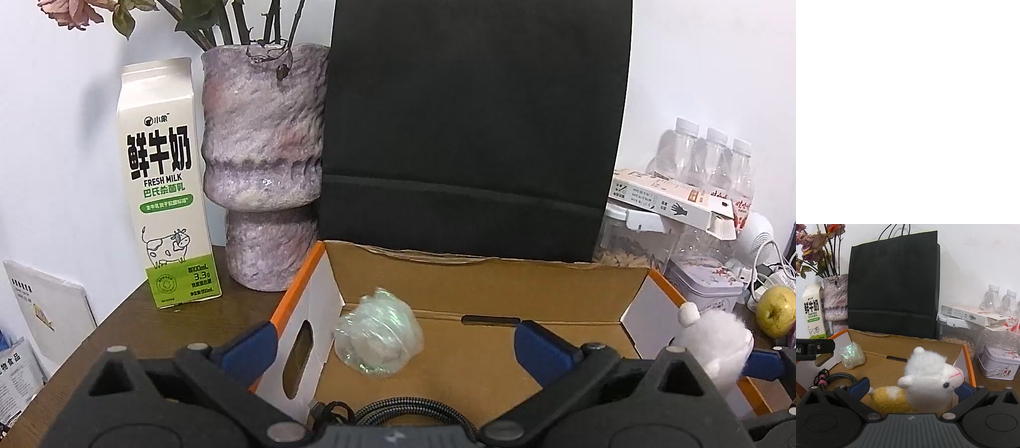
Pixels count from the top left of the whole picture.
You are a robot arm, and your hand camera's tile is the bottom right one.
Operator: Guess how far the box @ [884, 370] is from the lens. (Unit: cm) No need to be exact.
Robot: 29 centimeters or so.
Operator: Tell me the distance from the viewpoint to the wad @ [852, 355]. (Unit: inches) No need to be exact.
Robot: The depth is 11 inches.
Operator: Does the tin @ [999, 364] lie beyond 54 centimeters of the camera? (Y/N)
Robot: N
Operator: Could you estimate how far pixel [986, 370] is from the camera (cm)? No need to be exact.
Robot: 25 centimeters.
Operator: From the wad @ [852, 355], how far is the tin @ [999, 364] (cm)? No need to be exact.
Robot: approx 35 centimeters
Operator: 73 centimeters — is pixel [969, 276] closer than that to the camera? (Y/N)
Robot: Y
